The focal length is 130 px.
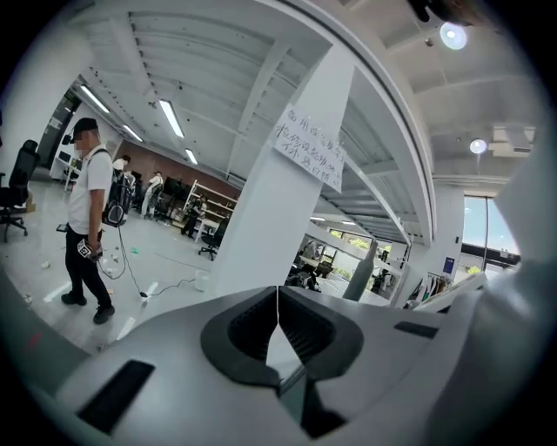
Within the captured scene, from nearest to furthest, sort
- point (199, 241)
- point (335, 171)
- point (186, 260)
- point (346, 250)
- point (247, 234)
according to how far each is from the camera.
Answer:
point (247, 234) → point (335, 171) → point (346, 250) → point (186, 260) → point (199, 241)

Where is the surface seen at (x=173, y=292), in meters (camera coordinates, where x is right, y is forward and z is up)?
(-1.441, 1.419, -0.971)

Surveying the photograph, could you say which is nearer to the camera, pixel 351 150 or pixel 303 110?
pixel 303 110

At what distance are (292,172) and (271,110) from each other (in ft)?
5.915

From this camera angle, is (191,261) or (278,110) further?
(191,261)

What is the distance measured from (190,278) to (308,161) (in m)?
2.485

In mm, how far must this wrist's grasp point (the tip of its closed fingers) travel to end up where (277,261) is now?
280

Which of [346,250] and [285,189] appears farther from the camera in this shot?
[346,250]

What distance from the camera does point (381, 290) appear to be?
292.9 cm

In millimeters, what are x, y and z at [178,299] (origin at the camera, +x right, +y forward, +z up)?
(-1311, 1360, -1023)

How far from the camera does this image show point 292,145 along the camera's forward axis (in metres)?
0.339

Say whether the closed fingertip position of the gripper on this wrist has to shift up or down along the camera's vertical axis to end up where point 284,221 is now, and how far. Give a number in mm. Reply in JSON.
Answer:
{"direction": "up", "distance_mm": 56}

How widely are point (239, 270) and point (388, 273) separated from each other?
4.459 m

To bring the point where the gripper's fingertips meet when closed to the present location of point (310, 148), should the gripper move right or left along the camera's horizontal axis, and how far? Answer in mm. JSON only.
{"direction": "right", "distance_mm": 94}

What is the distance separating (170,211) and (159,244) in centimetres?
230.6

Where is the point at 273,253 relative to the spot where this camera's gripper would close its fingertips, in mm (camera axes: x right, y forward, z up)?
(-19, 265, -38)

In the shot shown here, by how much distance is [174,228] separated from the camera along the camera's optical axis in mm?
3915

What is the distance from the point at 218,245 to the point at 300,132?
10.649 feet

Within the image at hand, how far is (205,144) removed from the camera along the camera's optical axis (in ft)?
9.856

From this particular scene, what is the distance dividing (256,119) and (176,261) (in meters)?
2.934

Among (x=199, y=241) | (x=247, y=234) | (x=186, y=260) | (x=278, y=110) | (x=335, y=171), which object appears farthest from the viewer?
(x=199, y=241)

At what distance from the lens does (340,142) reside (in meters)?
1.620

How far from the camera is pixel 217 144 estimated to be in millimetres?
2850

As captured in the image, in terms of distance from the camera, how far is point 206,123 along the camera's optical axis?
2099 mm

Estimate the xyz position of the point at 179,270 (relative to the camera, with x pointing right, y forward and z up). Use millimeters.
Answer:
(-1735, 1948, -855)

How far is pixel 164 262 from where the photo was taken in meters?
1.909

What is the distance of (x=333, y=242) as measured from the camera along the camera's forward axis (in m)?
0.602
